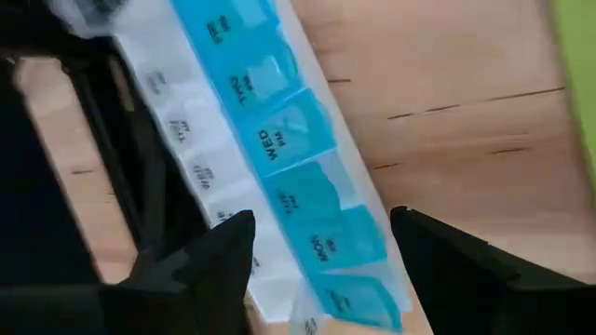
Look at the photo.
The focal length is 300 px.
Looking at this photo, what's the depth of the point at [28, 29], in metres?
The point at [28, 29] sits about 0.137 metres away.

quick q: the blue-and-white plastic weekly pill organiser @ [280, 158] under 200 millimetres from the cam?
yes

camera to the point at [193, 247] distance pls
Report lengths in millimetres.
Estimated at 74 millimetres.

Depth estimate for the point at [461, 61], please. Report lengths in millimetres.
About 126 millimetres.

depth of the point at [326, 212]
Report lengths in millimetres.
About 150 millimetres.

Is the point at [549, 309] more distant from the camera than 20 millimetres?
yes

